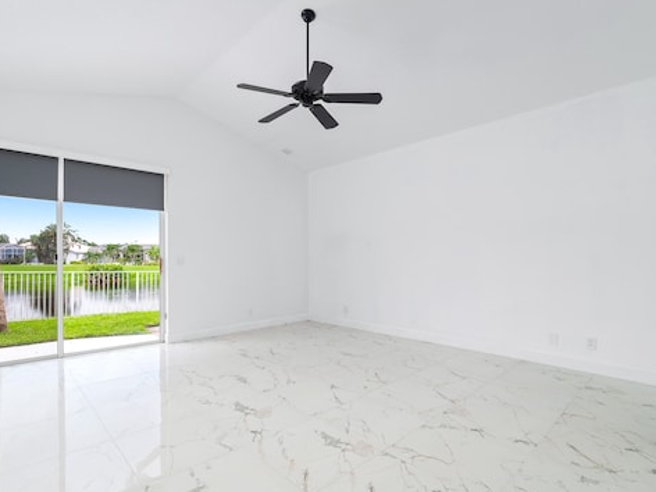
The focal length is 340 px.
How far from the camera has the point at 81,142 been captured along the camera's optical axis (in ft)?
12.8

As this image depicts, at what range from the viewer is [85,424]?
2.24m

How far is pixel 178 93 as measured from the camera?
4.59m

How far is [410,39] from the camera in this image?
10.9 ft

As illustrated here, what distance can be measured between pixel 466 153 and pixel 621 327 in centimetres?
248

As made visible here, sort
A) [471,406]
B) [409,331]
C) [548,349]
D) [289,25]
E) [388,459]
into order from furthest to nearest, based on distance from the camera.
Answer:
[409,331], [548,349], [289,25], [471,406], [388,459]

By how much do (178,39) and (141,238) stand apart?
293 cm

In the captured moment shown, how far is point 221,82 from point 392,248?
3286 mm

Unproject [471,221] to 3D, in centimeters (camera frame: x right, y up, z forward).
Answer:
(179, 29, 455)

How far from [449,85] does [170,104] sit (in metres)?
3.62

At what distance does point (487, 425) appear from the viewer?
2463 millimetres

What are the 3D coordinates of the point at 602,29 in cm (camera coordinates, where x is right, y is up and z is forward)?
(217, 172, 305)

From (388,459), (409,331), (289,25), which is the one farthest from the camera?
(409,331)

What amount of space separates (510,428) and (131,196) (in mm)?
4740

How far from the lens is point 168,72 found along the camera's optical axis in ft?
12.7

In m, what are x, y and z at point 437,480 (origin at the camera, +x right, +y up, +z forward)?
(0.57, -1.25, 1.82)

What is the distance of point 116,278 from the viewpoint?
553 centimetres

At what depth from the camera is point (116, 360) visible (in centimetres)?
368

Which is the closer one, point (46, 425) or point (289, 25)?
point (46, 425)

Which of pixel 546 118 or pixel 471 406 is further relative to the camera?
pixel 546 118

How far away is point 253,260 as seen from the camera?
5585mm

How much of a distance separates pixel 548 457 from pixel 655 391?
1927mm

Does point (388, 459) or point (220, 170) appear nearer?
point (388, 459)
